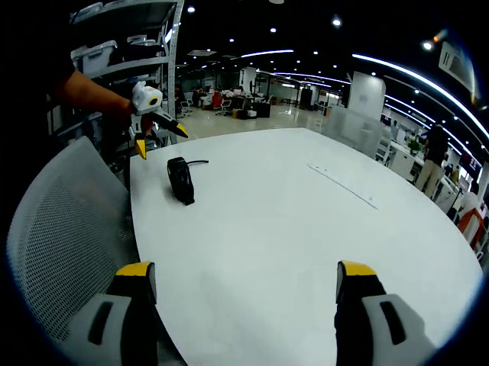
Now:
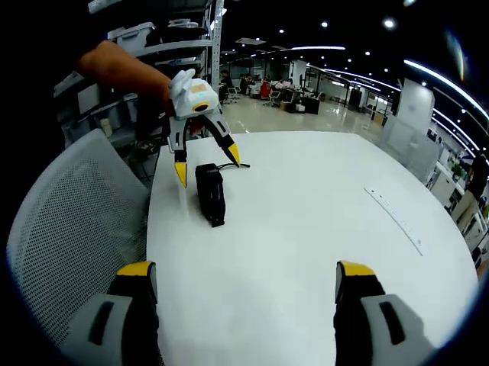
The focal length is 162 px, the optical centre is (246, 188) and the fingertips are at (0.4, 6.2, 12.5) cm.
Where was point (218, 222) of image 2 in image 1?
[189, 201]
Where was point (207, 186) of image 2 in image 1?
[178, 173]
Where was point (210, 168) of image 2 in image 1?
[178, 160]
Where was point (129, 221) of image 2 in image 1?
[115, 221]
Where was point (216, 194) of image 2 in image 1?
[186, 178]
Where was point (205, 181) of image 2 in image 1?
[176, 169]
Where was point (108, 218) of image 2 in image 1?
[97, 218]
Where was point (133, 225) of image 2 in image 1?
[119, 225]
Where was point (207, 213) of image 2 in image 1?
[179, 196]
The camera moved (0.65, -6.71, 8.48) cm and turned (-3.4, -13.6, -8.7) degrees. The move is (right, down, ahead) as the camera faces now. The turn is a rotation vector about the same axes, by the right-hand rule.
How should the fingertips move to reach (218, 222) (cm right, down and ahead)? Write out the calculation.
In image 1: (189, 201)
Lens distortion: small
Without the rotation = (189, 201) rotated by (3.4, 13.6, 8.7) degrees = (229, 185)
Shift in y = 185 - 222 = -37 px
Pixels from centre = 185 - 188 = -3 px
Depth = (focal length * move down - pixels from centre * move ahead) / shift = (162 * (-6.71) - (-3) * 8.48) / (-37) = (-1087.02 - (-25.44)) / (-37) = -1061.58 / (-37) = 28.7 cm
Right of the camera ≈ -5.1 cm
Down from the camera ≈ 6.1 cm
Offset = (right, down, depth) - fingertips = (-5.1, 6.1, 28.7) - (0.4, 6.2, 12.5) = (-5.5, -0.1, 16.2) cm
Between the fingers? no
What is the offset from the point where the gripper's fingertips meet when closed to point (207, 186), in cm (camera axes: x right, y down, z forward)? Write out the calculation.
In image 1: (178, 173)
Lens distortion: too large to triangulate
Estimated depth ≈ 26.9 cm
Right of the camera ≈ -6.7 cm
Down from the camera ≈ -0.4 cm
Offset = (right, down, depth) - fingertips = (-6.7, -0.4, 26.9) - (0.4, 6.2, 12.5) = (-7.1, -6.6, 14.4) cm
Between the fingers? no
